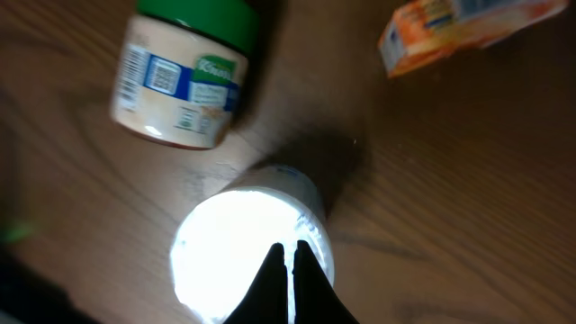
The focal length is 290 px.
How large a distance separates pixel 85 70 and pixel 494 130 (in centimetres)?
29.4

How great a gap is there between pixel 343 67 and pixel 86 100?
0.19m

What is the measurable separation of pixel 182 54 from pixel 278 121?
0.08 m

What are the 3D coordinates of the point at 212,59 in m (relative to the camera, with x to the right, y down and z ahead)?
(-0.037, -0.052, 0.150)

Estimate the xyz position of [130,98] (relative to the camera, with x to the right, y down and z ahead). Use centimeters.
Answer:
(-8.0, -3.2, 14.9)

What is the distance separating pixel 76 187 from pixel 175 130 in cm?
14.3

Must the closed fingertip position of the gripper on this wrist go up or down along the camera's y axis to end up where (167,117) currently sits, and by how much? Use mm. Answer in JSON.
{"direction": "up", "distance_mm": 57}

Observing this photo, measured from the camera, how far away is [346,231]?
21.7 cm

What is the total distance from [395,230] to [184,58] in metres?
0.18

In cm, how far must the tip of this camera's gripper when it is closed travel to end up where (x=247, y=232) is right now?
3.4

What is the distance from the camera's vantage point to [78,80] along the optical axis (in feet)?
0.72

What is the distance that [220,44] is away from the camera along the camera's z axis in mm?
150

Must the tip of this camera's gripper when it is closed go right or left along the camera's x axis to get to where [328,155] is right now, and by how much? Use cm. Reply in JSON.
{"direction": "right", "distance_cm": 3.1}

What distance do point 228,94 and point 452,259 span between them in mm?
195

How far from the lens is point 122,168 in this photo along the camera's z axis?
227 millimetres

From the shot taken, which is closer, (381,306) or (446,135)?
(446,135)

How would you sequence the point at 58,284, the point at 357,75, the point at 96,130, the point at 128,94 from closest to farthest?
the point at 128,94, the point at 357,75, the point at 96,130, the point at 58,284

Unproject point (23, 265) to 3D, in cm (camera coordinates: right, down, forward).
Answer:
(-22.7, 9.1, 25.1)

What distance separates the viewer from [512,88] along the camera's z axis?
0.19m

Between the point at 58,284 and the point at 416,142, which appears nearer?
the point at 416,142

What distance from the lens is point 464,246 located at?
20.9cm

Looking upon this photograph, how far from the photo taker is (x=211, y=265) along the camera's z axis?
0.13 m

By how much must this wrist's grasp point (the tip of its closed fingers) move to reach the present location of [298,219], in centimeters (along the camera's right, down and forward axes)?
(0.6, -1.1, 2.7)

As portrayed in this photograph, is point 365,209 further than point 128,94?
Yes

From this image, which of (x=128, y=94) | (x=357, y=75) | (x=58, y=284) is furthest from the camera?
(x=58, y=284)

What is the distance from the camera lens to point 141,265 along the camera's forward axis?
9.42 inches

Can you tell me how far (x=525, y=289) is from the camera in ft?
0.69
